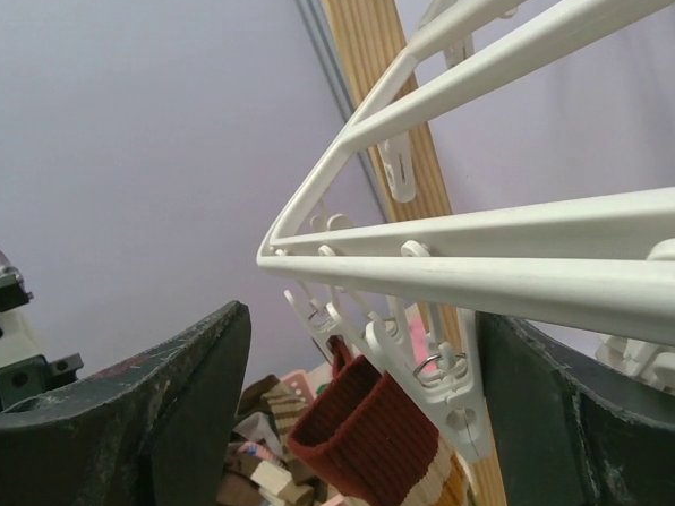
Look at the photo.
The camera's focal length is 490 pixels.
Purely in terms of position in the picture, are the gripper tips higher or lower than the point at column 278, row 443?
In the picture, the gripper tips appear higher than the point at column 278, row 443.
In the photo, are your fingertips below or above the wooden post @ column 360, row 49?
The fingertips appear below the wooden post @ column 360, row 49 in the photo.
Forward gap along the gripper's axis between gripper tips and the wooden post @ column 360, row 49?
About 0.241 metres, forward only.
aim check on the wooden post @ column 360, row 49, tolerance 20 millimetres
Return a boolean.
false
